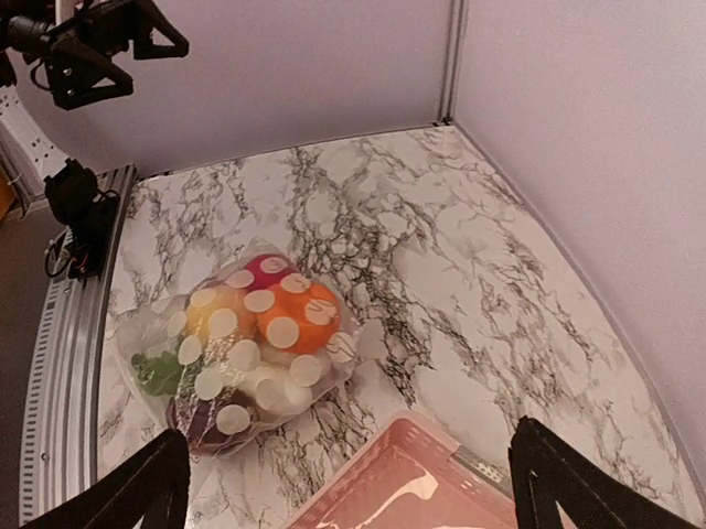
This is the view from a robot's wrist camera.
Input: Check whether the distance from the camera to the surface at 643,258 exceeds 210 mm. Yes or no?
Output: Yes
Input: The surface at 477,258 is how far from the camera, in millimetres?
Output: The surface at 477,258 sits about 538 mm away.
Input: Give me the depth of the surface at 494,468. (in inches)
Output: 13.6 in from the camera.
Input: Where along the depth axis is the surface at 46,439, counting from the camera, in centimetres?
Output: It's 35.4 cm away.
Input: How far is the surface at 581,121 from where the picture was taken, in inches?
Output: The camera is 18.3 in from the surface at 581,121.
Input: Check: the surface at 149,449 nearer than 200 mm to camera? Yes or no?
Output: Yes
